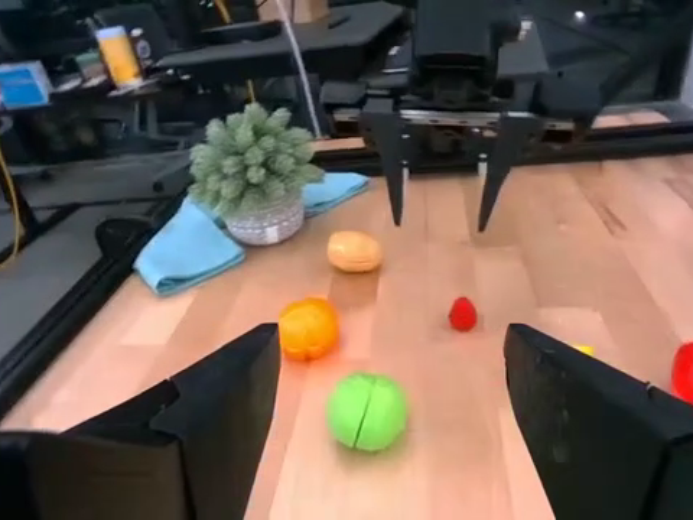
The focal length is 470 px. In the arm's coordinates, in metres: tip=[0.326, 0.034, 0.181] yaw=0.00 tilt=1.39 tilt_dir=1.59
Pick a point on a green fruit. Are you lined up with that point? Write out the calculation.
Green fruit: pixel (365, 409)
Spot straight below the gripper: below the picture
Gap right in the picture ~ -0.021 m
Gap up in the picture ~ 0.116 m
Picture right, in the arm's axes = (cos(yaw), sin(yaw)) = (cos(0.00), sin(0.00)) = (1.000, 0.000)
Picture up, in the arm's axes = (-sin(yaw), cos(yaw)) = (0.000, 1.000)
Move = gap right * picture right + gap up * picture up = -0.021 * (1.000, 0.000) + 0.116 * (0.000, 1.000) = (-0.021, 0.116) m
Target = tip + move = (0.326, 0.034) + (-0.021, 0.116) = (0.305, 0.150) m
Length of the move = sqrt((-0.021)**2 + 0.116**2) = 0.118 m
Lined up (within 0.02 m)? 0.118 >= 0.02, so no
